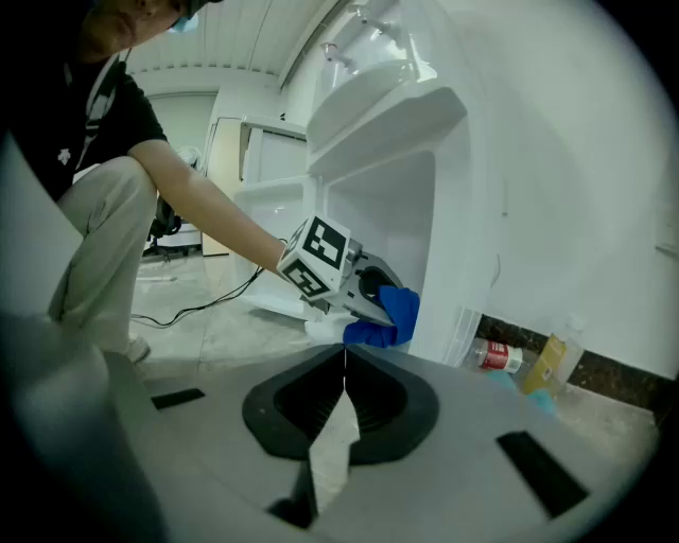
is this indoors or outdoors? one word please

indoors

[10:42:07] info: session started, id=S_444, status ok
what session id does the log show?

the session id in the log is S_444.

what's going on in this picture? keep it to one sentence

a crouching person is using a hand-held gripper with black and white markers to hold a blue cloth by an open white fridge-like unit.

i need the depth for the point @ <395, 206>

~34.3 cm

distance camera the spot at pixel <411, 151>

~14.4 cm

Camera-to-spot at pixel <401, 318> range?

~23.2 cm

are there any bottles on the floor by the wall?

yes, over on the right

